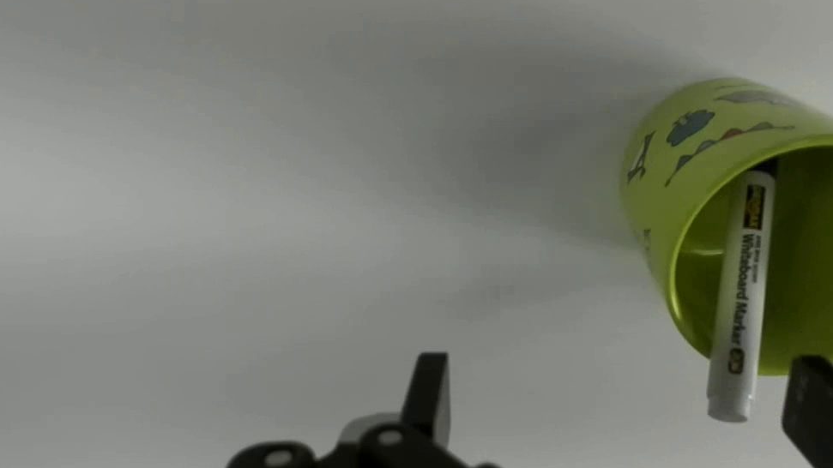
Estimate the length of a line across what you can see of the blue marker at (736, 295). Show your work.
Real size ~ 1.4 cm
Edges: (719, 294), (764, 298)
Apparent size = sqrt((764 - 719)**2 + (298 - 294)**2) = 45 px
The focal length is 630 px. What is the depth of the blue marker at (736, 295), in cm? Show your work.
Distance = focal length * real size / apparent size = 630 * 1.4 / 45 = 19.6 cm
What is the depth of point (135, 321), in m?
0.316
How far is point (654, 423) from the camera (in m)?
0.353
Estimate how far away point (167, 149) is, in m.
0.273
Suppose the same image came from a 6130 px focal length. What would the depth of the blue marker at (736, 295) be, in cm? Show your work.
Distance = focal length * real size / apparent size = 6130 * 1.4 / 45 = 190.7 cm
